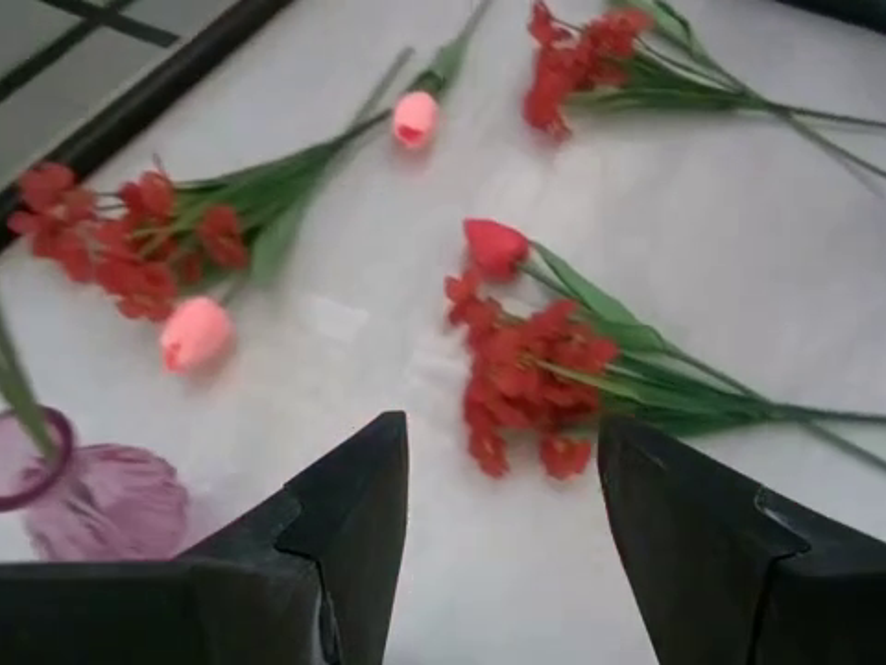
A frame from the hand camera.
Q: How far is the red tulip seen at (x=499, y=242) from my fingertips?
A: 10.5 inches.
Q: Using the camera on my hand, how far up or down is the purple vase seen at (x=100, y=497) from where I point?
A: 3.1 inches down.
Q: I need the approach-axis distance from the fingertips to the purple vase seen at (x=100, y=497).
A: 3.7 inches.
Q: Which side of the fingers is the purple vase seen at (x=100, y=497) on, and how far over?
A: 5.6 inches to the left.
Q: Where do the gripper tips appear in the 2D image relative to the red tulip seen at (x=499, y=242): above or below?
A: Below.
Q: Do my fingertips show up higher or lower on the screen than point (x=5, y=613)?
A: Higher.
